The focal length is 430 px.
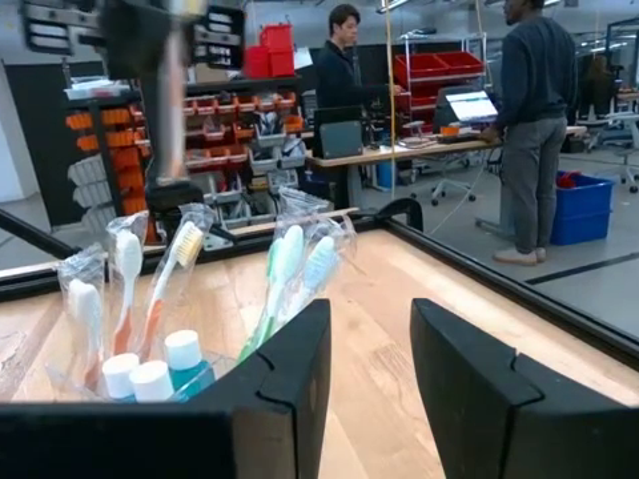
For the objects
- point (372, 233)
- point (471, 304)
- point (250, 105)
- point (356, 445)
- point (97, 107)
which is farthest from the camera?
point (97, 107)

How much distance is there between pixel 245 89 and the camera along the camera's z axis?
2.136 m

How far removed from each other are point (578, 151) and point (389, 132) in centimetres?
227.9

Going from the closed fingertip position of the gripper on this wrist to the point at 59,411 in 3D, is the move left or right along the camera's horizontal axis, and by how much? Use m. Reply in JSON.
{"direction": "left", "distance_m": 0.034}

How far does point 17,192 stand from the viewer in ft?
15.251

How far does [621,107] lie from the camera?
3937 mm

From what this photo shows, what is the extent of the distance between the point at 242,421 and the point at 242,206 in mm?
2330

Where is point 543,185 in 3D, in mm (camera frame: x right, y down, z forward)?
(1247, -300, 2354)

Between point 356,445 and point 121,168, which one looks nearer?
point 356,445

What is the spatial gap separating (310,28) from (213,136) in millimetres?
2564

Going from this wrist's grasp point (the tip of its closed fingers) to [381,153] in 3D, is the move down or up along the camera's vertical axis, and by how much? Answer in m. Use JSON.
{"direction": "up", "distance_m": 0.481}

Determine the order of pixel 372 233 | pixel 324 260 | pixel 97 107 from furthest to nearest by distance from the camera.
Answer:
pixel 97 107 > pixel 372 233 > pixel 324 260

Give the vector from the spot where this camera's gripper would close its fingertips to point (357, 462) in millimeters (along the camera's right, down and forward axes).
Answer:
(14, 138, 191)

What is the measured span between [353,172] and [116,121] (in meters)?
1.326

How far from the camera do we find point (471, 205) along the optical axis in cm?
374.0

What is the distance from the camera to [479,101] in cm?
310.4

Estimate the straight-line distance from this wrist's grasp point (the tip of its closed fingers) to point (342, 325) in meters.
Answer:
0.383

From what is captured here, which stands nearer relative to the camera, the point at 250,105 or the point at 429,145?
the point at 250,105

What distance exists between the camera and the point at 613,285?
7.187 ft

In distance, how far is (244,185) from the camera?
2.322 metres

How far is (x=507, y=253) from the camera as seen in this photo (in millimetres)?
2647

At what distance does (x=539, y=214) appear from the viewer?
8.033 ft

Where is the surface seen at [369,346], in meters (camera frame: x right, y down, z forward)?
(0.051, 0.109, 0.437)

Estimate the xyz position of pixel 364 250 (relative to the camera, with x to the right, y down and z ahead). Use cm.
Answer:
(7.3, 1.9, 70.6)

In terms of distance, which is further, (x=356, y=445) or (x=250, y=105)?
(x=250, y=105)

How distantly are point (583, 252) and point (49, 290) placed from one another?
2839 millimetres

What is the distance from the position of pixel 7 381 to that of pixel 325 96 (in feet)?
6.881
